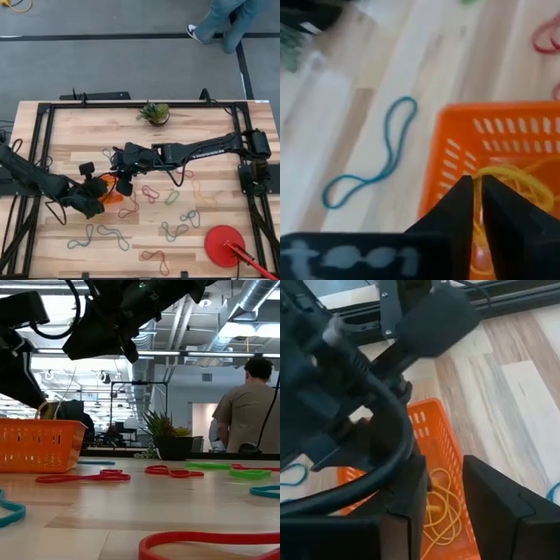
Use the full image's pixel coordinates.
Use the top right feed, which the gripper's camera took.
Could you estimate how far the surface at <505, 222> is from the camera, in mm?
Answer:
68 millimeters
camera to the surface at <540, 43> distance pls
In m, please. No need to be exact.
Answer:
0.21 meters
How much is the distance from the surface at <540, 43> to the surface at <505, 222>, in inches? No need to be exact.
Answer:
8 inches
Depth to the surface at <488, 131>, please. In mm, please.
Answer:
162 millimeters
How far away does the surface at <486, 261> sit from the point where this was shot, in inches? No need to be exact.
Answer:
6 inches
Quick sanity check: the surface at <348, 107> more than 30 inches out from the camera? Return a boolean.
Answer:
false
